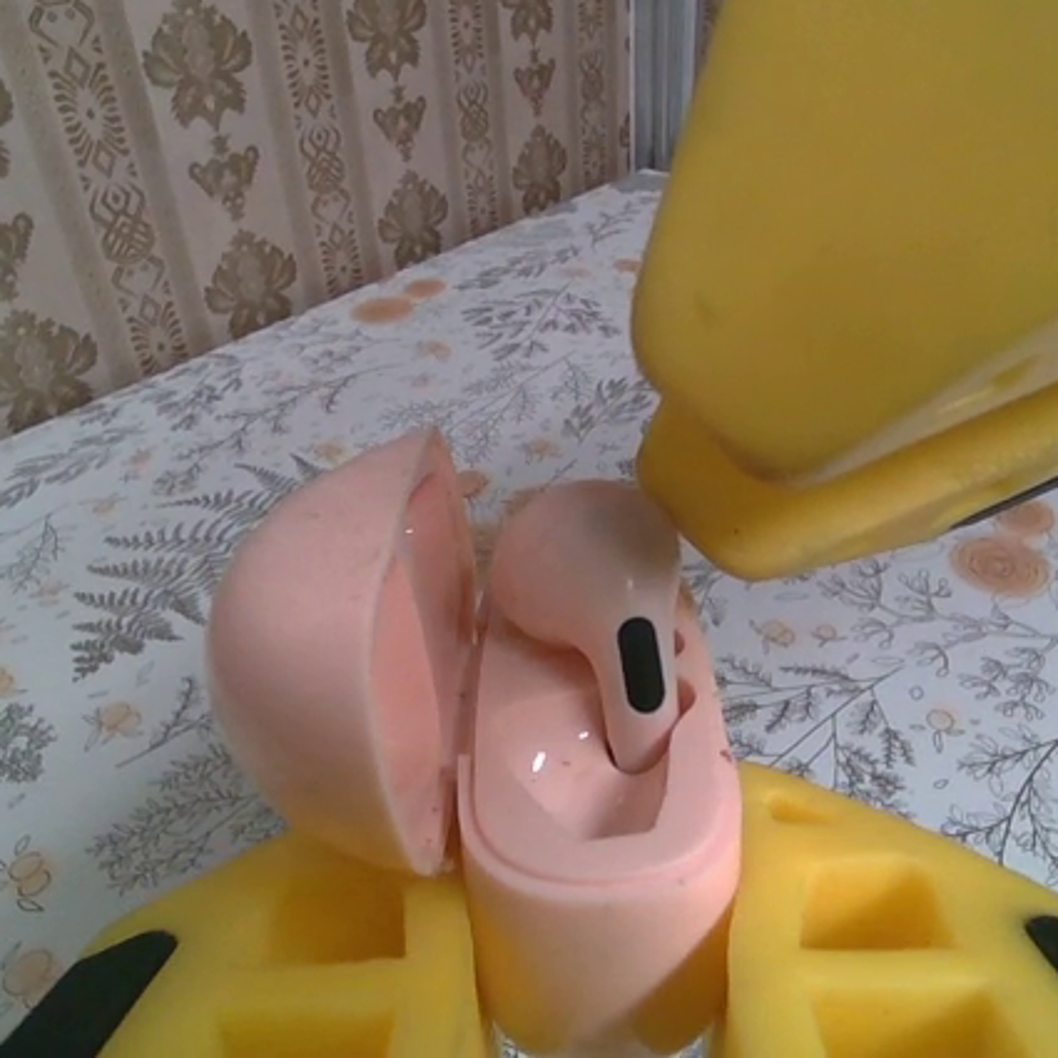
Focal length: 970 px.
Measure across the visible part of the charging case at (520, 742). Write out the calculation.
True span ≈ 4.5 cm
Edges: (274, 507), (725, 939)
Span in the image = √((725 - 274)² + (939 - 507)²) = 625 px
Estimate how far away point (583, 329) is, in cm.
60.4
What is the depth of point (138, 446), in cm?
50.4
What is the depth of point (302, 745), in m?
0.060
